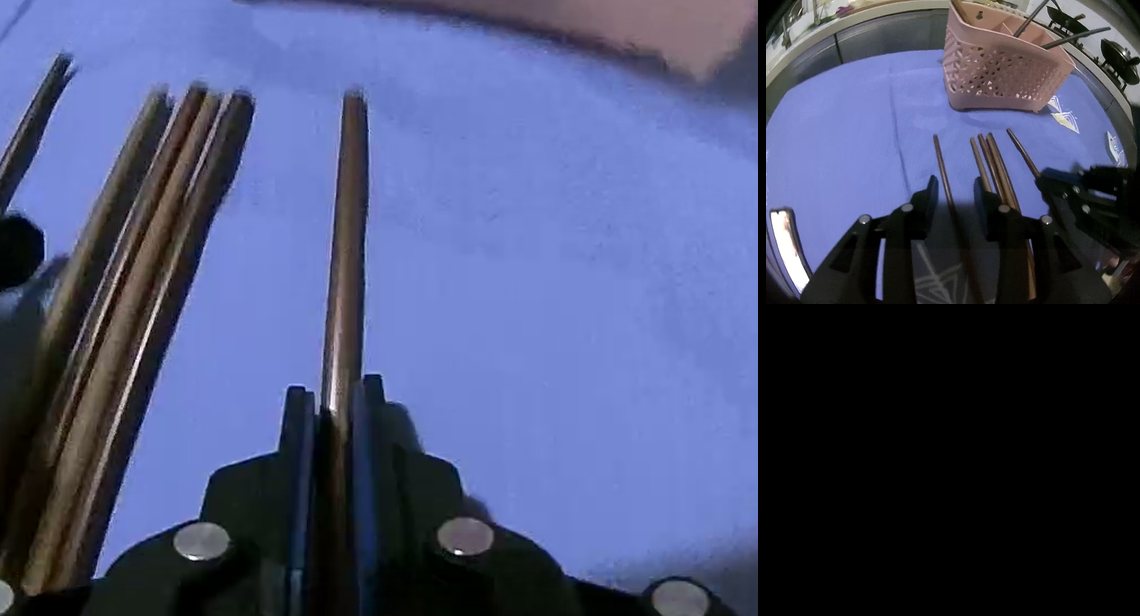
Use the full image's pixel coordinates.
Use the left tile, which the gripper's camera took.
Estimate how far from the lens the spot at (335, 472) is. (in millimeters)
about 125 mm
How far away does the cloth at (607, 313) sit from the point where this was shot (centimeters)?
about 13.9 cm
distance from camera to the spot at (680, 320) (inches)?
about 5.3 in
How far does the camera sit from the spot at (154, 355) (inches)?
about 5.8 in
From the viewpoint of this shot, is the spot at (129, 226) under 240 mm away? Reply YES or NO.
YES
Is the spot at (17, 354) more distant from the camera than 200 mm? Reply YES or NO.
NO
